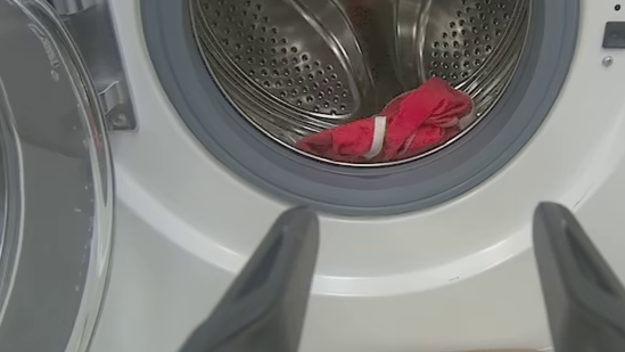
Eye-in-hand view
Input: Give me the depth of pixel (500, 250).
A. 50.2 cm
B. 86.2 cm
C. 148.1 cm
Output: A. 50.2 cm
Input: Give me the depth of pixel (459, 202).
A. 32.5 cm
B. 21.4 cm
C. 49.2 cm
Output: C. 49.2 cm
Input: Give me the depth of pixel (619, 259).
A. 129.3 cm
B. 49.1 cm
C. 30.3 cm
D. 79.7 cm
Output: B. 49.1 cm
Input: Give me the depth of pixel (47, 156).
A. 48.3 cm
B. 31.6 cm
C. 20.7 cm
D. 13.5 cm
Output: B. 31.6 cm
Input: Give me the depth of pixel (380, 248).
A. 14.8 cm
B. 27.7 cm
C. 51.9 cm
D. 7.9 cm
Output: C. 51.9 cm
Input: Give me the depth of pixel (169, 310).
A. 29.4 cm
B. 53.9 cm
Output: B. 53.9 cm
